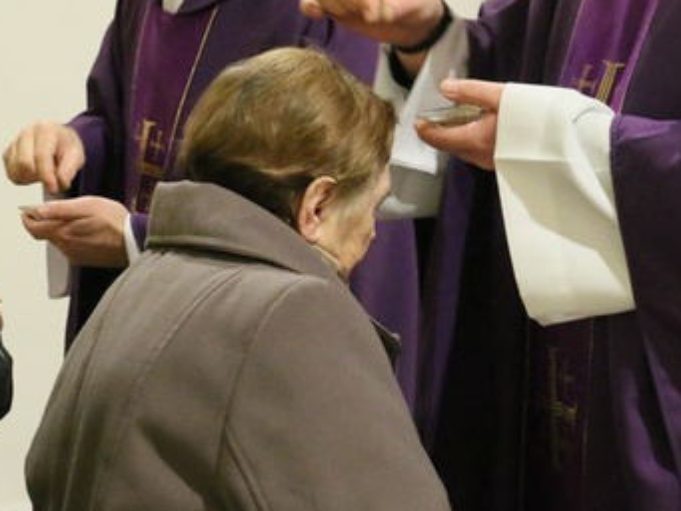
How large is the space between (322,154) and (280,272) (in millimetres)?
186

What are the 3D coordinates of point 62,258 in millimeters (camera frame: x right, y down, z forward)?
(-549, 6, 4021)

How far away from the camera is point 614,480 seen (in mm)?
2776

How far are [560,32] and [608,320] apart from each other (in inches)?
21.3

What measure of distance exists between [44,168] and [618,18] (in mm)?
1295

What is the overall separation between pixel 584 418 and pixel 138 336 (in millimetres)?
843

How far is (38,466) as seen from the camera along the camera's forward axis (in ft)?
8.04

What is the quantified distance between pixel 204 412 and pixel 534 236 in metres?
0.64

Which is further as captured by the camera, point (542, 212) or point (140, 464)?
point (542, 212)

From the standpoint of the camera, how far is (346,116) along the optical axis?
2.41 m

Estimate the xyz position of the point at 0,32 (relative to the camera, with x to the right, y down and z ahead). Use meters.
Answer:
(-1.00, -0.66, 5.97)

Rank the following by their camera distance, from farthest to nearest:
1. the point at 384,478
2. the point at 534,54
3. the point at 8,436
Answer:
1. the point at 8,436
2. the point at 534,54
3. the point at 384,478

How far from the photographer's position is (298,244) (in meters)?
2.32

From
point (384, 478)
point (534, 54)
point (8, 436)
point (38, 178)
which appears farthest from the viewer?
point (8, 436)

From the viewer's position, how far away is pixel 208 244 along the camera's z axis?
7.61 feet

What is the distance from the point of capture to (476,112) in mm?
2766

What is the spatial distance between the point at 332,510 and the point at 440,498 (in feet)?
0.49

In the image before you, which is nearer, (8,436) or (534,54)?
(534,54)

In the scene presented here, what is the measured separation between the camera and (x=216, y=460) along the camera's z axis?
2191 mm

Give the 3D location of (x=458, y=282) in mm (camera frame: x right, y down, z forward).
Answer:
(180, 41, 3121)

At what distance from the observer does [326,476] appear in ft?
7.14

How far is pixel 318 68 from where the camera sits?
243 cm

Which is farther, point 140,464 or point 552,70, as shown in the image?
point 552,70
